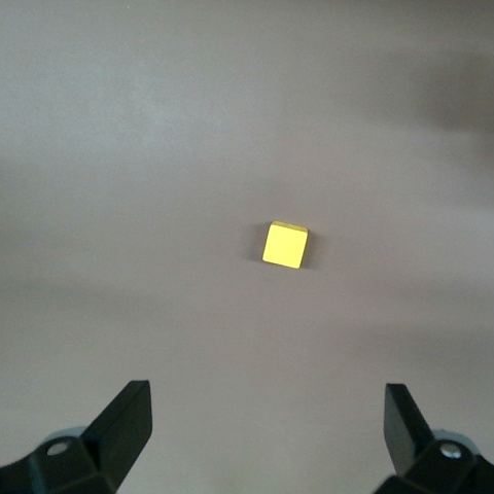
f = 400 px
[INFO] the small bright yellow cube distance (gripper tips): 0.362m.
